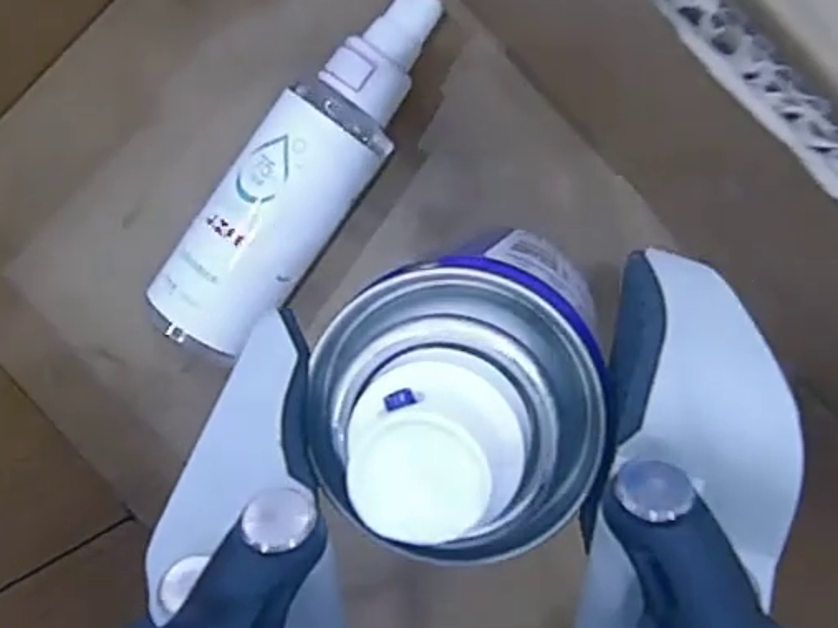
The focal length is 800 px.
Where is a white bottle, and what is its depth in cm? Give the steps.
Pixel: (318, 144)
Edge pixels: (256, 133), (353, 202)
Size in pixels = sqrt((353 - 256)^2 + (202 - 133)^2) = 119 px
Actual size ≈ 3.9 cm
Depth = focal length * actual size / size in pixels = 800 * 3.9 / 119 = 26.2 cm
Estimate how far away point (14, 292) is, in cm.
29.9
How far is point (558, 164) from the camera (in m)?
0.286
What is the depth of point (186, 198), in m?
0.292
